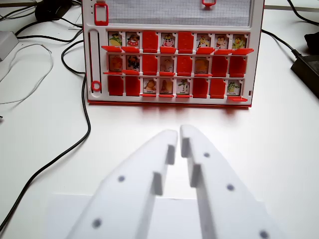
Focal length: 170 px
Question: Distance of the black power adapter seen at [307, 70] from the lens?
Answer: About 0.358 meters from the camera.

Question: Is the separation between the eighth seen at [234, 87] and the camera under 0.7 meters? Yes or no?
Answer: yes

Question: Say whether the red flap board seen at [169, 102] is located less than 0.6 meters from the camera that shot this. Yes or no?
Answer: yes

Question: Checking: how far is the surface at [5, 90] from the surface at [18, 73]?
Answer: Close to 0.053 meters.

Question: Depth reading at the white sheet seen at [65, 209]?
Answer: 0.228 meters.

